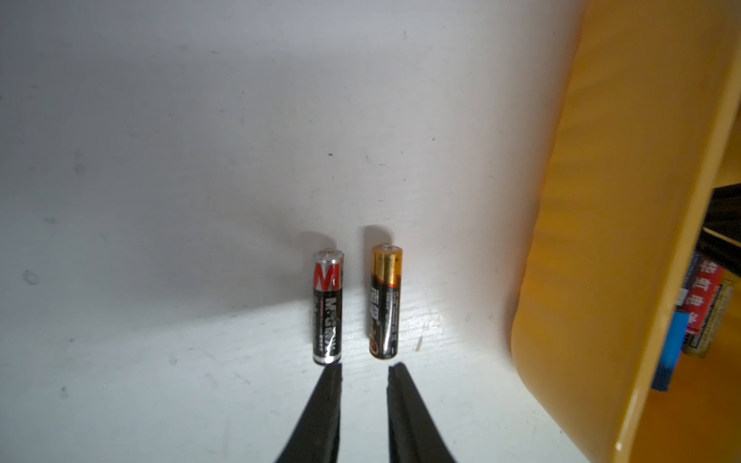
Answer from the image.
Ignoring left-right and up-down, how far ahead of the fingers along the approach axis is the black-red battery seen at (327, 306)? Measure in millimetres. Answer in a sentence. Looking down the gripper's axis, the fingertips are behind the black-red battery seen at (327, 306) by 23 millimetres.
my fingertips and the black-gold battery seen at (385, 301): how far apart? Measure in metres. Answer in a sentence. The distance separating the black-gold battery seen at (385, 301) from the fingertips is 0.029 metres.
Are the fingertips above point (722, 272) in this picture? No.
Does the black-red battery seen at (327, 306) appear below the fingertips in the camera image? No.
